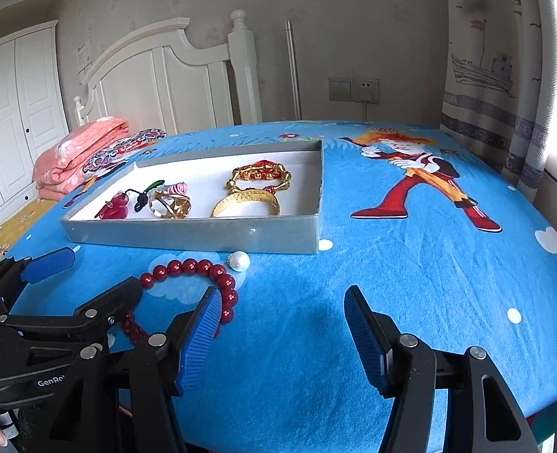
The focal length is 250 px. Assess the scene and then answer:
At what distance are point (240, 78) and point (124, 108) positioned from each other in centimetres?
80.6

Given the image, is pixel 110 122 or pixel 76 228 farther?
pixel 110 122

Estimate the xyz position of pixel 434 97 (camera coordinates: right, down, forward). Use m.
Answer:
(0.519, -0.435, 0.633)

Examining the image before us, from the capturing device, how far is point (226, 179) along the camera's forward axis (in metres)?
0.294

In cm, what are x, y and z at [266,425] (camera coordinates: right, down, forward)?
(-0.6, 8.7, 8.3)

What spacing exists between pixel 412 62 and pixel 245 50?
57.9 cm

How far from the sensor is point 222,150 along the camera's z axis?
0.319m

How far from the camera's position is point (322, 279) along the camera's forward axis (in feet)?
0.505

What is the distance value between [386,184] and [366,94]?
0.656 meters

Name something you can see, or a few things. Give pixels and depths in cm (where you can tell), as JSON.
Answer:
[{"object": "tray", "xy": [201, 234], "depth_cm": 17.8}, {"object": "bracelet", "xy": [203, 270]}]

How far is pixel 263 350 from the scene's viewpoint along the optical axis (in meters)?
0.117

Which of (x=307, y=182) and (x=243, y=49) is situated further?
(x=243, y=49)

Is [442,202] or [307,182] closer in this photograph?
[442,202]

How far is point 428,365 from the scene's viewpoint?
56mm

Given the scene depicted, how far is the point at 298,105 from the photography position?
775mm

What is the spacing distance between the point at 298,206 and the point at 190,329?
6.38 inches

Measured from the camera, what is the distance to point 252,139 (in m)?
0.461

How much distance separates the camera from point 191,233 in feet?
0.586
